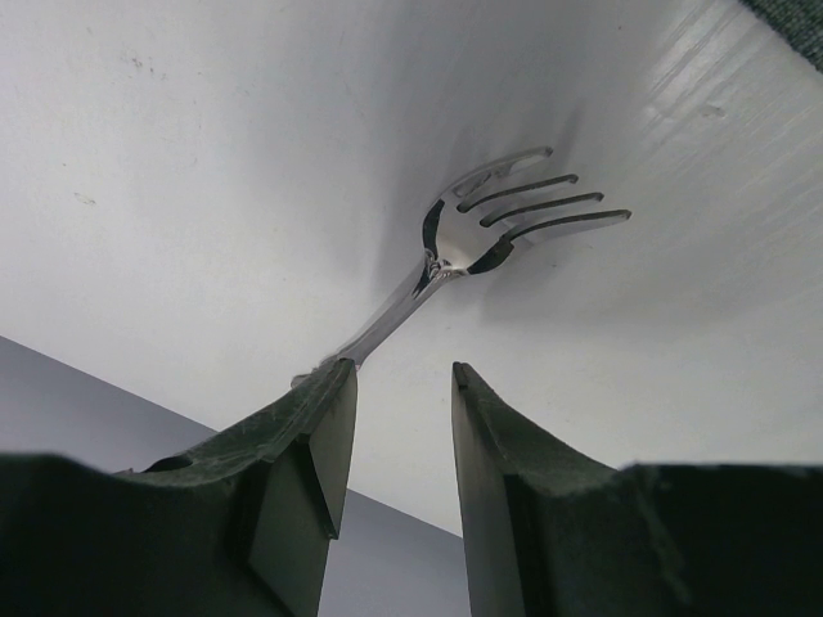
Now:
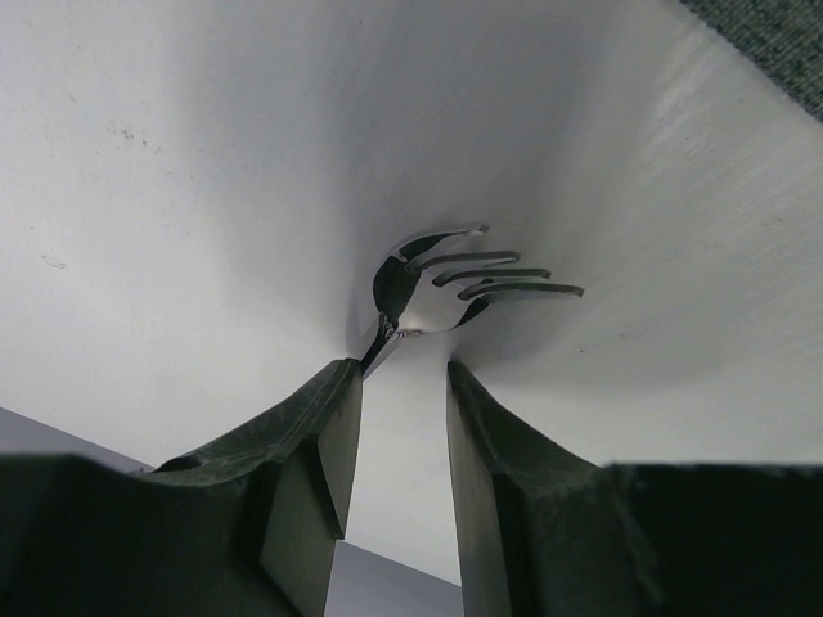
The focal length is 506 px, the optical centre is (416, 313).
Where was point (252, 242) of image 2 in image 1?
[250, 165]
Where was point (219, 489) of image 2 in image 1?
on the gripper
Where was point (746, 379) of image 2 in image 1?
[712, 288]
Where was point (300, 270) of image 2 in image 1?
[294, 192]
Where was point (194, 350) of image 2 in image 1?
[210, 285]
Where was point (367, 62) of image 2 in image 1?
out of view
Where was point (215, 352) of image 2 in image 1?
[228, 286]
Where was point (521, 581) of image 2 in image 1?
on the gripper
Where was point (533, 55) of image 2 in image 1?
out of view
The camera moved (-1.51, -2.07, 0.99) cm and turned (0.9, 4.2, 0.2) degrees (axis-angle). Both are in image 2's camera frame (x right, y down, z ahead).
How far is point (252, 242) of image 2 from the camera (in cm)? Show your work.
In image 1: (250, 165)
Lens distortion: small
Without the rotation = (250, 165) rotated by (-0.9, -4.2, -0.2) degrees = (208, 170)
Shift in y = 170 - 242 = -72 px
Pixels from centre = 170 - 313 = -143 px
Depth = (focal length · move down - pixels from centre · move ahead) / shift = (506 · (-2.07) - (-143) · 0.99) / (-72) = (-1047.42 - (-141.57)) / (-72) = -905.85 / (-72) = 12.6 cm
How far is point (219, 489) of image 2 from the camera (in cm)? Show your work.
In image 1: it moves with the camera, so can't triangulate
Depth ≈ 4.8 cm
